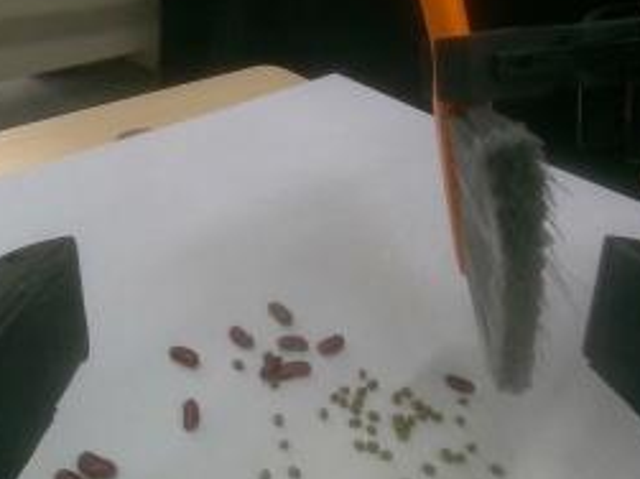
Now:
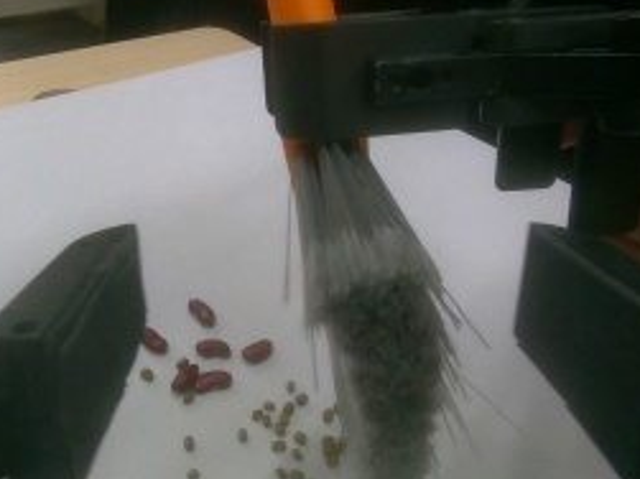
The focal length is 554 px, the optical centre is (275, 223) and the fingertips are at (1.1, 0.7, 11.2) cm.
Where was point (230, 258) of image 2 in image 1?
[302, 267]
